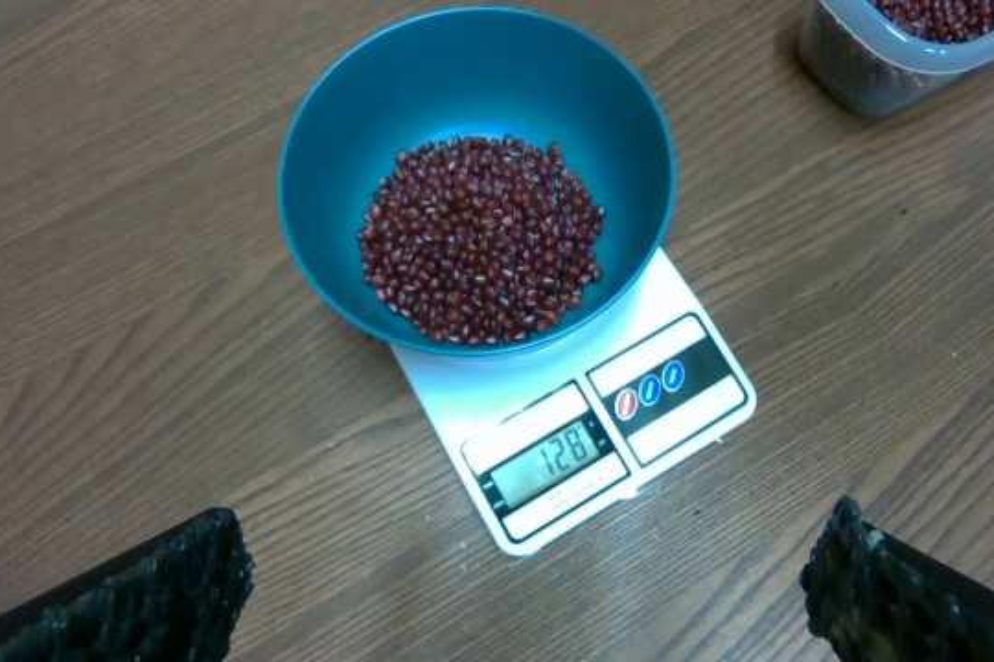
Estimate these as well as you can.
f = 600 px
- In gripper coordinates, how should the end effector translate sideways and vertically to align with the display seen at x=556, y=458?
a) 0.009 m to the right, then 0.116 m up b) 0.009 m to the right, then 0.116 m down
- b)
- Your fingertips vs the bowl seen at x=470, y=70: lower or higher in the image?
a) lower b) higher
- a)
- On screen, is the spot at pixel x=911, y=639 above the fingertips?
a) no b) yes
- a)
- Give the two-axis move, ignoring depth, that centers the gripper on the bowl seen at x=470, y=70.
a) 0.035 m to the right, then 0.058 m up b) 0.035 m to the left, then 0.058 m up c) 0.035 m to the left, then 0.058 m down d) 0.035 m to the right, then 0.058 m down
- b)
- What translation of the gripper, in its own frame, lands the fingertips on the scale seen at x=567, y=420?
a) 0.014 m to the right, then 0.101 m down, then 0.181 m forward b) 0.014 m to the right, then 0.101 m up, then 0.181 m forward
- a)
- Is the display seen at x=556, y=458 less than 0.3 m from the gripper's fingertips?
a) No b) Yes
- b)
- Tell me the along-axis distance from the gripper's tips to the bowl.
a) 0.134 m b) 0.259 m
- b)
